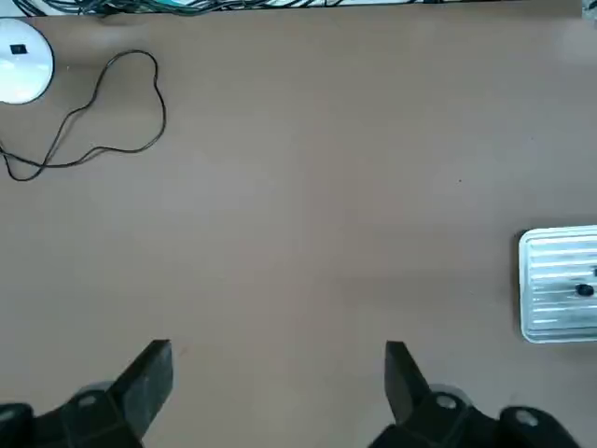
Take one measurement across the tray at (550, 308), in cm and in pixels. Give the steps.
Actual size ≈ 20.1 cm
Opposite edges: (556, 227), (556, 343)
Size in pixels = 343 − 227 = 116 px
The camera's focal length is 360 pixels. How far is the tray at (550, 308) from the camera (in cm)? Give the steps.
Depth = focal length × actual size ÷ size in pixels = 360 × 20.1 ÷ 116 = 62.4 cm
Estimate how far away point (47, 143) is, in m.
0.646
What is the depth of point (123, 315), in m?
0.658
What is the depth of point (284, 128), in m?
0.630
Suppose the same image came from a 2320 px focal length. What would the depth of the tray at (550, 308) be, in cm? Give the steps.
Depth = focal length × actual size ÷ size in pixels = 2320 × 20.1 ÷ 116 = 402.0 cm
